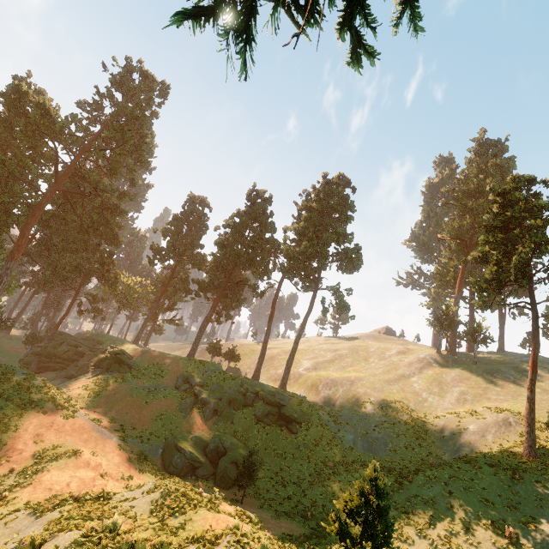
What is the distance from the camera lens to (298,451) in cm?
2545

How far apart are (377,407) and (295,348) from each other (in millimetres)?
12903

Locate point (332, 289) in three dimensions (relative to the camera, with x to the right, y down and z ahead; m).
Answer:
(8.73, 2.26, 41.38)

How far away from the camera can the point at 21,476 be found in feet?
51.8

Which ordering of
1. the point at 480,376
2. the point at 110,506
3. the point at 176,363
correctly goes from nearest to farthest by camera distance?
1. the point at 110,506
2. the point at 176,363
3. the point at 480,376

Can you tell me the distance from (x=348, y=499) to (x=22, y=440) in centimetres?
2219

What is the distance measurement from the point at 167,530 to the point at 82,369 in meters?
33.2

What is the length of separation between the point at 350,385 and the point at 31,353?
4791 centimetres

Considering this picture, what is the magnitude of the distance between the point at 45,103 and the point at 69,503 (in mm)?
45253

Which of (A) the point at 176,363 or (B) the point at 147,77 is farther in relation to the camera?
(B) the point at 147,77

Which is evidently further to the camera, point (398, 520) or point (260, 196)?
point (260, 196)

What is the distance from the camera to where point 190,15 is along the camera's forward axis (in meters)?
9.95

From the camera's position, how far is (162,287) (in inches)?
2398

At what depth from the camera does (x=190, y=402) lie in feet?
95.3

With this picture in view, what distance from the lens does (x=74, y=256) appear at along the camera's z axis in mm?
43562

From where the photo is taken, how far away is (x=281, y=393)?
29453 millimetres

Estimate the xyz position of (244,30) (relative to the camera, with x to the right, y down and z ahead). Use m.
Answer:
(-1.05, -8.43, 9.48)

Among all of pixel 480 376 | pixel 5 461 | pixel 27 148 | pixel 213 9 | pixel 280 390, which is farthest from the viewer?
pixel 27 148

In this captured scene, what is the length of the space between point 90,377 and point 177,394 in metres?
11.7

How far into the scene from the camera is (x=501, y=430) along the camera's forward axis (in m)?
24.8

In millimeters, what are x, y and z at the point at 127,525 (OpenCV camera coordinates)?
(-5887, 10040, 10984)

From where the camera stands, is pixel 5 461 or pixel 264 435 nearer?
pixel 5 461

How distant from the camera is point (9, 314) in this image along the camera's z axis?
61.8m
